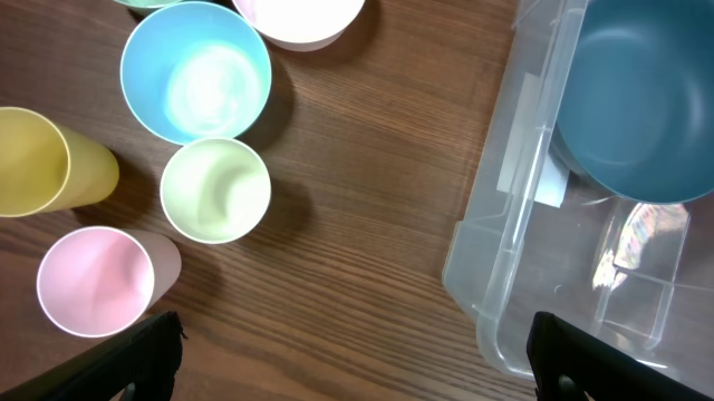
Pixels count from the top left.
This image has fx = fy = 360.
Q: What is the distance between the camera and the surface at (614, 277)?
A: about 0.370 meters
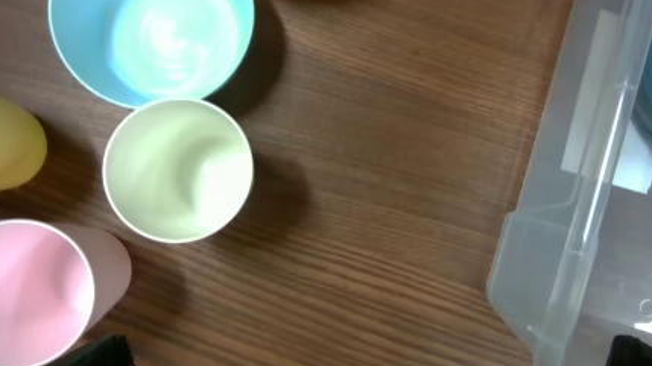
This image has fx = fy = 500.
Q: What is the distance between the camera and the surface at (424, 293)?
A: about 0.346 meters
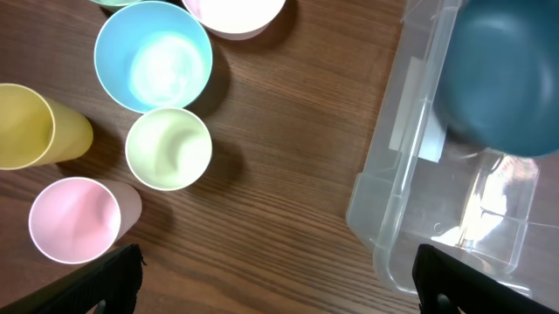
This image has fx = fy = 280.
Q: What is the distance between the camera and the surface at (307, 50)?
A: about 0.354 meters
